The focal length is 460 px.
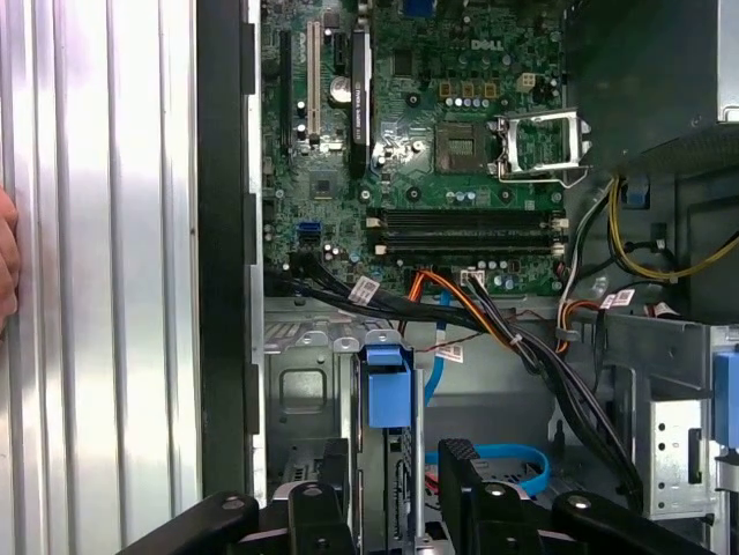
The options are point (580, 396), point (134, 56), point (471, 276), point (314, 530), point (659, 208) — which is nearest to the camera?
point (314, 530)

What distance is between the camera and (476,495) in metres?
0.109

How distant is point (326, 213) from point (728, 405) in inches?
10.82

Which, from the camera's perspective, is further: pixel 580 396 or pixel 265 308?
pixel 265 308

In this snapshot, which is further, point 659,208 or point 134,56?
point 659,208

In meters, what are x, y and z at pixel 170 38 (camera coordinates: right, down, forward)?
(-0.159, -0.197, 0.367)

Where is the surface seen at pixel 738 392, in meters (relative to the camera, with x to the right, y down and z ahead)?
(0.184, 0.054, 0.224)

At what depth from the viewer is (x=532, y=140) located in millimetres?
373

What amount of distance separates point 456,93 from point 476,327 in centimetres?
19.0

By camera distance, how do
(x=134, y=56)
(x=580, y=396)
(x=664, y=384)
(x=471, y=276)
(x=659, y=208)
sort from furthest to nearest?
(x=659, y=208), (x=134, y=56), (x=471, y=276), (x=580, y=396), (x=664, y=384)

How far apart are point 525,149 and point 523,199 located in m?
0.040

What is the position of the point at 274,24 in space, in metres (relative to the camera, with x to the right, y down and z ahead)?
(-0.072, -0.200, 0.353)

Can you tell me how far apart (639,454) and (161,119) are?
40.2 centimetres

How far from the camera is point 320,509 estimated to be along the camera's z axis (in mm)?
104

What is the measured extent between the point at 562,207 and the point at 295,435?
28.8cm

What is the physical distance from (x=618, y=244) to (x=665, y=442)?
0.169 metres

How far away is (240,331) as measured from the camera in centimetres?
20.0

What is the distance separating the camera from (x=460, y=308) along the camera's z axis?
1.073 feet

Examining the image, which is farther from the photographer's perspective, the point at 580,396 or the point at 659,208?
the point at 659,208

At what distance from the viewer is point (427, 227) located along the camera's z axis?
1.177ft

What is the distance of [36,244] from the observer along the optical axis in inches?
14.13

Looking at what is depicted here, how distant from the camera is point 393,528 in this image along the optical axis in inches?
8.98

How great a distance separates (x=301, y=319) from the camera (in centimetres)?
36.6
